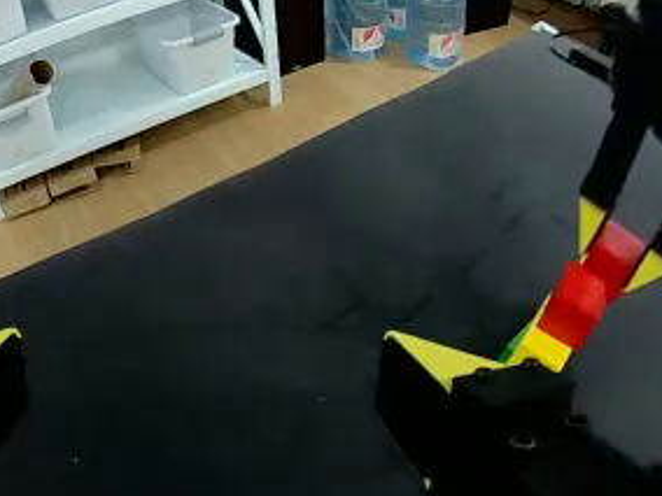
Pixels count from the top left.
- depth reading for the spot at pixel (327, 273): 39.9 cm
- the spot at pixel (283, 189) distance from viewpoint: 46.2 cm
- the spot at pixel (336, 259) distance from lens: 40.9 cm
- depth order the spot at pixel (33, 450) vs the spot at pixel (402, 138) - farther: the spot at pixel (402, 138)
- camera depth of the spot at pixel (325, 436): 31.0 cm
